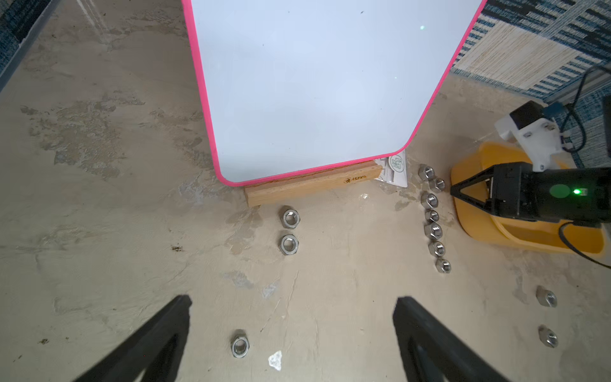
end effector approach distance the whiteboard at 321,76:
0.157m.
lateral move to align with the wooden stand at 268,193:
Left by 0.033m.
left-right and up-down from the gripper axis to the whiteboard at 321,76:
Right by 0.022m, then up by 0.083m.
TCP advance needed to reach the wooden stand at 268,193:
0.153m.
